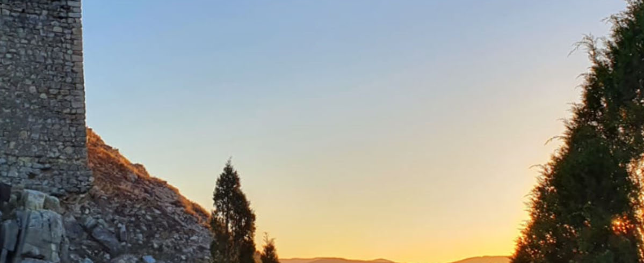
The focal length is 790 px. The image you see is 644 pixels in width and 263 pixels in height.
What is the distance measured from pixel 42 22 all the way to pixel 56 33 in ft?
1.37

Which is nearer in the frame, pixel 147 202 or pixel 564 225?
pixel 564 225

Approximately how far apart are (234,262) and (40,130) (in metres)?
8.91

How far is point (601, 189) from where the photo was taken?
7.32m

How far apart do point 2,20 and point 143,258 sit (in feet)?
21.8

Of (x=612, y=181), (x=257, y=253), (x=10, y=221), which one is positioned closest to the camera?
(x=612, y=181)

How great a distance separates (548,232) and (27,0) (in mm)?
15103

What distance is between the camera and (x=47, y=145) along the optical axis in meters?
18.3

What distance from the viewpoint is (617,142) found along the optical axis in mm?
7363

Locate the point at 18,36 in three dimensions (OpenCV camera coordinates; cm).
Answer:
(-728, -229, 1847)

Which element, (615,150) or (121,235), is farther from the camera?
(121,235)

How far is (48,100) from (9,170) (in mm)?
1950

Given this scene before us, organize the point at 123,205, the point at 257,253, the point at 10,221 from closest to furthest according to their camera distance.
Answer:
the point at 257,253 < the point at 10,221 < the point at 123,205

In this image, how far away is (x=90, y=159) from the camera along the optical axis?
21.3 metres

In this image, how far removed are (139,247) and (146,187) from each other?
3941mm

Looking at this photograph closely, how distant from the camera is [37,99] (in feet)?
60.2

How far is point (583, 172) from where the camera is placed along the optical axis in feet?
24.2

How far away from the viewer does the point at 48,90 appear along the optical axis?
1851 centimetres

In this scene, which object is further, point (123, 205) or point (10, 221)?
point (123, 205)

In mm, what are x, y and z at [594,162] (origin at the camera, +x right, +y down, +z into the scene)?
(2427, 280, 7320)

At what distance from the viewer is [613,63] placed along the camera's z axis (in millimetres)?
7669

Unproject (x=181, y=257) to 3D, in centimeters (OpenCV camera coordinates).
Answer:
(-332, 298, 1847)

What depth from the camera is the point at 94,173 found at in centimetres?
2039
